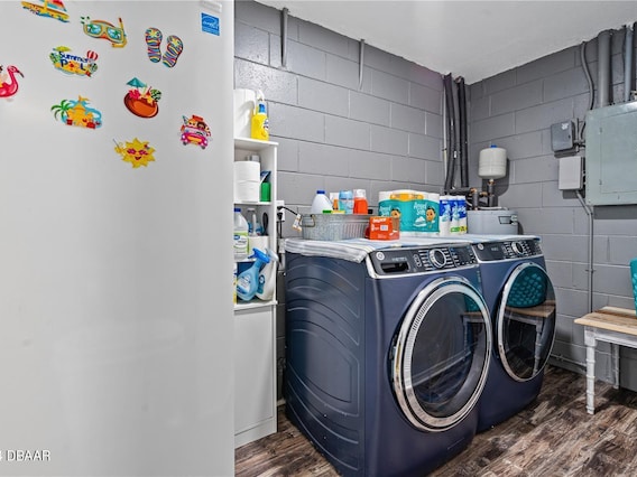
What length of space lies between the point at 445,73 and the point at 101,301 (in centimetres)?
319

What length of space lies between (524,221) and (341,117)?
1764 mm

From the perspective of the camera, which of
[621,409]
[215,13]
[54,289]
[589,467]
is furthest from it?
[621,409]

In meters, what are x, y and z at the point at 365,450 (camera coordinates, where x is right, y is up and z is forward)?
(0.19, -0.88, 1.43)

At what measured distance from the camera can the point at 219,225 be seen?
0.96 m

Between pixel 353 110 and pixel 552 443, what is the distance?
2.34m

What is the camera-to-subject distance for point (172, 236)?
0.89 meters

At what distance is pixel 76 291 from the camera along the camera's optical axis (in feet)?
2.59

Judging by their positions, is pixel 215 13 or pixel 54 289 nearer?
pixel 54 289

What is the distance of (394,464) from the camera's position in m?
1.43

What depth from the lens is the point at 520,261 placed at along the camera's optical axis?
196cm

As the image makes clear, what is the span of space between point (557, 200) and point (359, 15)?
201 centimetres

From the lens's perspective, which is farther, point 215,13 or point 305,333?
point 305,333

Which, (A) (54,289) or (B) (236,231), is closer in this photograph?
(A) (54,289)

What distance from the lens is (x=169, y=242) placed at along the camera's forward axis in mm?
890

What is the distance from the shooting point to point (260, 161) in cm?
203

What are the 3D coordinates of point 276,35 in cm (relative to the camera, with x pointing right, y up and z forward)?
(-26, 128, 217)

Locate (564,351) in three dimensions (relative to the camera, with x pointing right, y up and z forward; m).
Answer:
(1.90, -0.87, 2.65)

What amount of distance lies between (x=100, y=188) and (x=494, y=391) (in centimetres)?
203

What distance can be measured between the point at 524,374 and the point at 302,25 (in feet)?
8.37

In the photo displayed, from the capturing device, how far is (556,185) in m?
2.67

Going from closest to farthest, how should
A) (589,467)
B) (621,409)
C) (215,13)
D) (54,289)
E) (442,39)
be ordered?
(54,289)
(215,13)
(589,467)
(621,409)
(442,39)

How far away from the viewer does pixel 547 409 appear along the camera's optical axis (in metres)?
2.11
